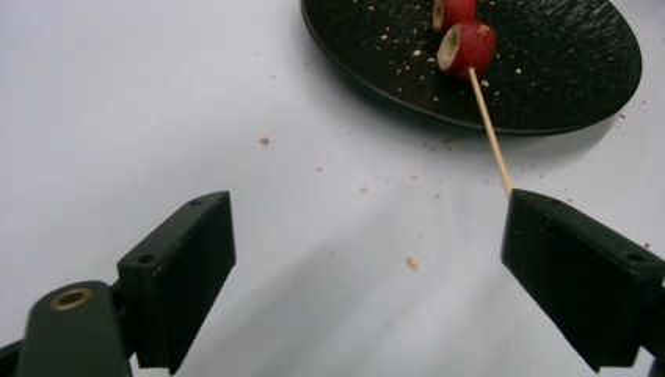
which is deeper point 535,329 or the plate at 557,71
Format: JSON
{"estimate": "plate at 557,71"}
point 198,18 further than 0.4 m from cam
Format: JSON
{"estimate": false}
